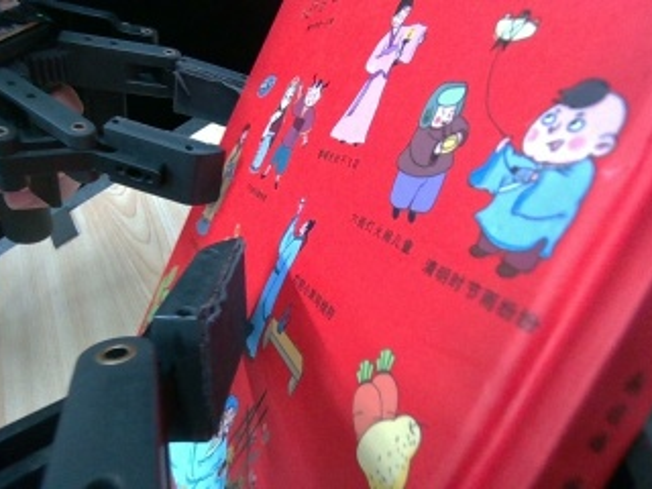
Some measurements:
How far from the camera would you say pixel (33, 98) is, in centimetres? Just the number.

14.9

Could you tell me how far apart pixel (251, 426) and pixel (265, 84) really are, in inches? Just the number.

5.2

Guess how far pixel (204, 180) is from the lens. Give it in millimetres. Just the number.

157

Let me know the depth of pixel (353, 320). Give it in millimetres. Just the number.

76

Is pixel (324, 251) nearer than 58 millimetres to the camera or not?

No

